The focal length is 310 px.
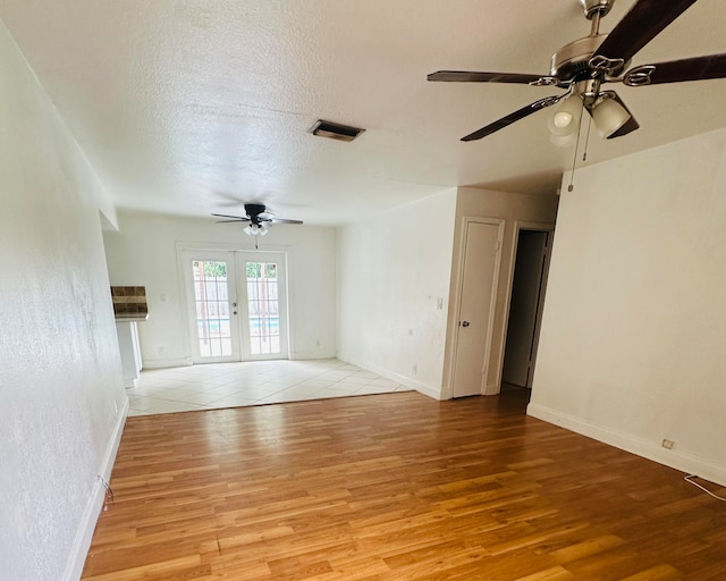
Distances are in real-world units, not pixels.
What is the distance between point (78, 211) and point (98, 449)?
1623 millimetres

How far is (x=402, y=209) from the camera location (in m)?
4.30

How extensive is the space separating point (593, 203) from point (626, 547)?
2.54 m

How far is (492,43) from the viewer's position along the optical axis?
129cm

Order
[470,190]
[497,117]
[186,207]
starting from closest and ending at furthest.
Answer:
[497,117] < [470,190] < [186,207]

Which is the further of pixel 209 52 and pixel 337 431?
pixel 337 431

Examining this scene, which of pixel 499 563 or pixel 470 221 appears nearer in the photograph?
pixel 499 563

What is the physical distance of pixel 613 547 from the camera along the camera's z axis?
1687 millimetres

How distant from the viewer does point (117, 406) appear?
9.19 feet

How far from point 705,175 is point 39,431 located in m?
4.07

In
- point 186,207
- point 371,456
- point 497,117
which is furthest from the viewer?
point 186,207

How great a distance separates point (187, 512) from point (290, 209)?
11.9 ft

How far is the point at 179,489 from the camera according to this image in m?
2.11

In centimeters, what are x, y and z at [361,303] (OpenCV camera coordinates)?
(-3, 23, 541)

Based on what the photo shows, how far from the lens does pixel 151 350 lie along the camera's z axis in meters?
5.11

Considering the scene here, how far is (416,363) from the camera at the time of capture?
4121mm

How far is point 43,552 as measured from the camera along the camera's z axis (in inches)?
46.6

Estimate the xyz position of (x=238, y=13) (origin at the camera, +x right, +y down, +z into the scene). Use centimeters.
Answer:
(-45, -100, 112)

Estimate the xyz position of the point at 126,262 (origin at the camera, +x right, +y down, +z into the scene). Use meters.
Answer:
(-3.70, -0.43, 4.88)

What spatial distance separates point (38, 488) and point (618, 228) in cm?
394

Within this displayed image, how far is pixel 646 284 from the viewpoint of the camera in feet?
8.19

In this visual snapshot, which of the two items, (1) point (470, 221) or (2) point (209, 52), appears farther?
(1) point (470, 221)

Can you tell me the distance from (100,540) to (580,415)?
145 inches
